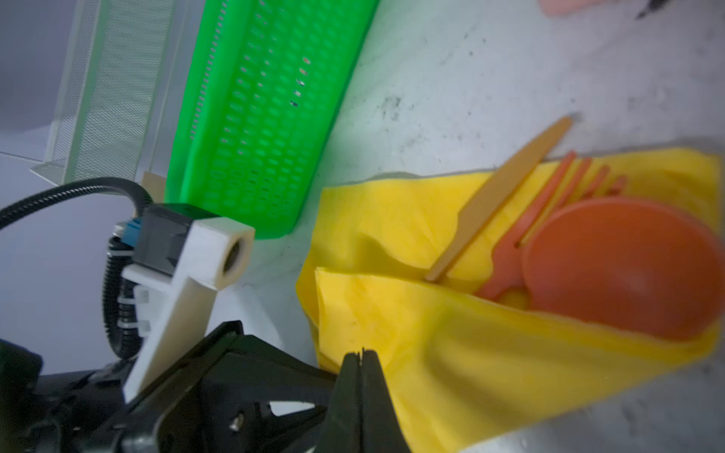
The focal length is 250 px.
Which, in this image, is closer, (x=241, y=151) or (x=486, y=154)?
(x=486, y=154)

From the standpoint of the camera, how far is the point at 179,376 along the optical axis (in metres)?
0.126

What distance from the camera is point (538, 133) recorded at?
103mm

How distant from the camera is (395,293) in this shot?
4.97 inches

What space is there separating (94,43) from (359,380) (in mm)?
415

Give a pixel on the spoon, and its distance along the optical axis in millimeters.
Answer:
(623, 266), 75 millimeters

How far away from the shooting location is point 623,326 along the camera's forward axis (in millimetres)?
75

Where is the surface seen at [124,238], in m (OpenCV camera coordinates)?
(-0.124, 0.009, 0.135)

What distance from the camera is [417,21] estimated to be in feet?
0.555

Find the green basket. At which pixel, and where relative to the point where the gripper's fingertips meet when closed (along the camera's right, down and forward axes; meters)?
[255, 117], offset (-0.070, -0.116, 0.080)

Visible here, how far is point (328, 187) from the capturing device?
21.7 centimetres

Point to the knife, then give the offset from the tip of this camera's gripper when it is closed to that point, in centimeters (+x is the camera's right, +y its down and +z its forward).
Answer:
(499, 196), offset (6.1, -6.0, 1.3)

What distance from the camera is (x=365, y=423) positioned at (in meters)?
0.062

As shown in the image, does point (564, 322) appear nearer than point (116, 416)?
Yes

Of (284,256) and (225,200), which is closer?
(225,200)

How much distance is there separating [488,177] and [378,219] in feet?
0.209

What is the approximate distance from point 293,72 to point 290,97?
0.016m

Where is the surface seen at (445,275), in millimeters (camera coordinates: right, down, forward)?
(42, 25, 123)

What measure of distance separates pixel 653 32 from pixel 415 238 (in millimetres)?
108

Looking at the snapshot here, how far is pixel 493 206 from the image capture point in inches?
4.28
